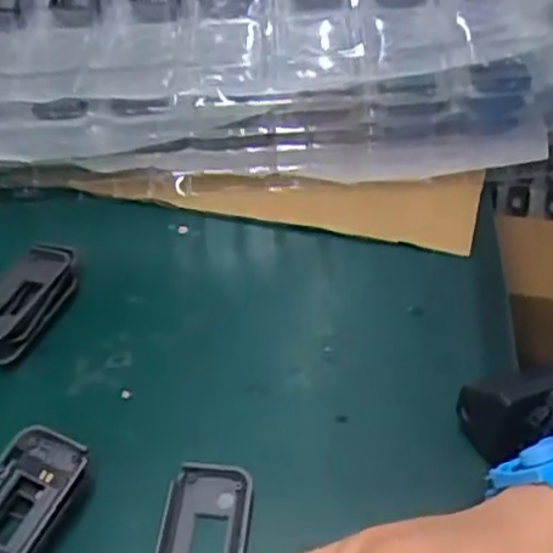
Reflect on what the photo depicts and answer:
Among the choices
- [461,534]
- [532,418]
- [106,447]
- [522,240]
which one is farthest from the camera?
[522,240]

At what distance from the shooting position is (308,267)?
0.473 meters

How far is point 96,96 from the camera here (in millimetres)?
489

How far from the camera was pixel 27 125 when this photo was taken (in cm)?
50.1

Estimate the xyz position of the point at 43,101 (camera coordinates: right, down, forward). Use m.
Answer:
(-0.151, -0.113, 0.492)

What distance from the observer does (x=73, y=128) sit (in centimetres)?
49.9

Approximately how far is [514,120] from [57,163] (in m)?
0.306

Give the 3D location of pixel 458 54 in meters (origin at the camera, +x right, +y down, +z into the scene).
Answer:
(0.116, -0.142, 0.494)

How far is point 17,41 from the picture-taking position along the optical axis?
1.776 feet

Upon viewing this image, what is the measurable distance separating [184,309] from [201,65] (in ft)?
0.532

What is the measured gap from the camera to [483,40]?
1.672 ft

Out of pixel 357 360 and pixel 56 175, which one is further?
pixel 56 175

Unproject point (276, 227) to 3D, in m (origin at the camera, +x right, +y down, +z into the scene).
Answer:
(0.000, -0.032, 0.498)

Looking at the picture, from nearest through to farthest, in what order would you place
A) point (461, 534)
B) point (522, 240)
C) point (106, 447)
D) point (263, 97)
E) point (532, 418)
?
point (461, 534)
point (532, 418)
point (106, 447)
point (263, 97)
point (522, 240)

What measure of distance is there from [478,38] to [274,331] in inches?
9.53

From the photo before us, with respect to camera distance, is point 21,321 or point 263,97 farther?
point 263,97

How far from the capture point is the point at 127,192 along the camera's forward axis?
1.714 feet

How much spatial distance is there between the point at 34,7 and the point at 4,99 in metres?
0.108

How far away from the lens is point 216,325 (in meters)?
0.446

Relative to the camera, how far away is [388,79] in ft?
1.592

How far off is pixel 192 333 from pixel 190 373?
0.029 meters

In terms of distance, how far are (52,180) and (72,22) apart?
13.0cm
